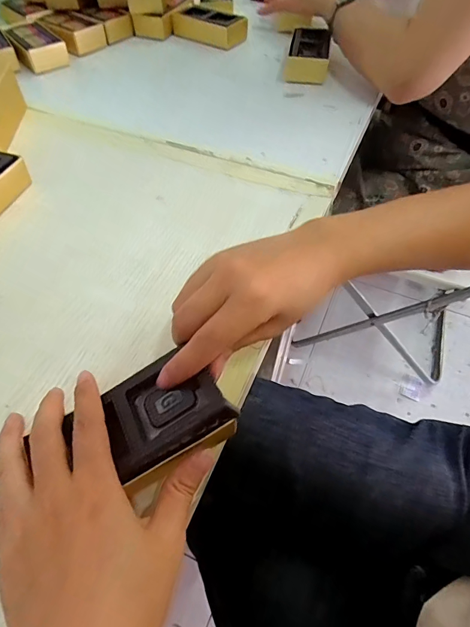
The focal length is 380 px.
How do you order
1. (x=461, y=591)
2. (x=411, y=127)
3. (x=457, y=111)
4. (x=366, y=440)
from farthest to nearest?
(x=411, y=127)
(x=457, y=111)
(x=366, y=440)
(x=461, y=591)

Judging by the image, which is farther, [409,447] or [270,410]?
[409,447]

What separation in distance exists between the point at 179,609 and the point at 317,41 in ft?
3.42

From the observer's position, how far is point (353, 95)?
541 millimetres

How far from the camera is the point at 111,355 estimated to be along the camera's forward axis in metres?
0.29

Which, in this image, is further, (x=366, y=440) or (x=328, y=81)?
(x=328, y=81)

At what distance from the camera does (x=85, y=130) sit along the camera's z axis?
466mm

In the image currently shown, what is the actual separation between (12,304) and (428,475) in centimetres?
40.8

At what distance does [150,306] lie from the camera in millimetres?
316

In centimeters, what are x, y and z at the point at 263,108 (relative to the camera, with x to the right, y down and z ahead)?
(4.2, -30.1, 55.7)

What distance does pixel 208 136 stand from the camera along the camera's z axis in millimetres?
637

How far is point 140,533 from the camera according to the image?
183 millimetres

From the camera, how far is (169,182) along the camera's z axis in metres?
0.41

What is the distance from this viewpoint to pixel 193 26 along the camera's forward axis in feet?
1.97

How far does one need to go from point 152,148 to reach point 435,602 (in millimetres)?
508

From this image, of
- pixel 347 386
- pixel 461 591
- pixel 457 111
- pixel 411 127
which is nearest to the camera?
pixel 461 591

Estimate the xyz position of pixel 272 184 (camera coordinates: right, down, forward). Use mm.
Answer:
(40, -138, 408)

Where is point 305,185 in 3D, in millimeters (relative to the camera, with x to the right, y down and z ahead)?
(74, -136, 403)

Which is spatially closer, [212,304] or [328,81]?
[212,304]

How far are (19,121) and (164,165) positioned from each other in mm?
212

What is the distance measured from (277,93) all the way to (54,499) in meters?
0.54

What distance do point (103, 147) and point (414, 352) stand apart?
101.6 cm

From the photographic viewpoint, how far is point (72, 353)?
0.959 feet
